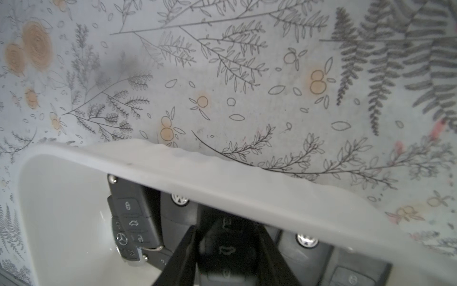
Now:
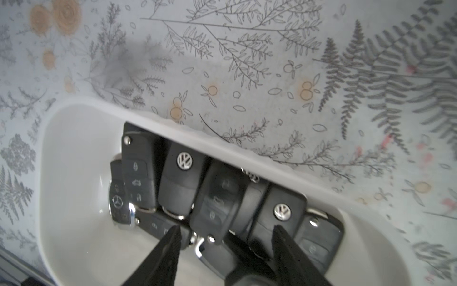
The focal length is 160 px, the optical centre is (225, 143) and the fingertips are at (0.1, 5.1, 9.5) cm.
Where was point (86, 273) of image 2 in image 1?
out of view
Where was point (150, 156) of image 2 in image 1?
[141, 192]
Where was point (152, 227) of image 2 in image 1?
[161, 263]
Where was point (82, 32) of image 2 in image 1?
[56, 63]
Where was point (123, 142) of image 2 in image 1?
[109, 181]
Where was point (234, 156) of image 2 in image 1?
[229, 201]
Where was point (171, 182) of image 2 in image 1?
[171, 222]
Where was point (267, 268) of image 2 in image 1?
out of view
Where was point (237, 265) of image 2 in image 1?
out of view
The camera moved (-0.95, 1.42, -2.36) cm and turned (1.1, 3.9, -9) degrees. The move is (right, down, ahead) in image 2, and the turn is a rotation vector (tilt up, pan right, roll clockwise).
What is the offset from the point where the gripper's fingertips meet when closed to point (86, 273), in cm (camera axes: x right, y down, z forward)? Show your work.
Same point in image 1: out of view, so can't triangulate
Depth by eye ≈ 15.1 cm
Right of the camera ≈ -13.2 cm
Down from the camera ≈ 11.5 cm
Offset = (right, down, depth) - fingertips = (-13.2, 11.5, 15.1) - (0.1, 5.1, 9.5) = (-13.3, 6.4, 5.6) cm
Between the fingers? no
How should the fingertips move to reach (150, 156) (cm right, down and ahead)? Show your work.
Same point in image 1: (141, 192)
Lens distortion: small
Corrected for the turn = (141, 192) rotated by (-1.1, -3.9, 9) degrees = (119, 182)
Disparity in x = 119 - 150 = -31 px
Pixels from centre = 119 - 225 = -106 px
Depth = (focal length × move right - pixels from centre × move ahead) / disparity = (160 × (-0.95) - (-106) × (-2.36)) / (-31) = (-152 - 250.16) / (-31) = -402.16 / (-31) = 13.0 cm
Right of the camera = (x - centre x) × depth / focal length = (150 - 225) × 13.0 / 160 = -6.1 cm
Down from the camera = (y - centre y) × depth / focal length = (156 - 143) × 13.0 / 160 = 1.1 cm
Offset = (right, down, depth) - fingertips = (-6.1, 1.1, 13.0) - (0.1, 5.1, 9.5) = (-6.2, -4.0, 3.5) cm
Between the fingers? no
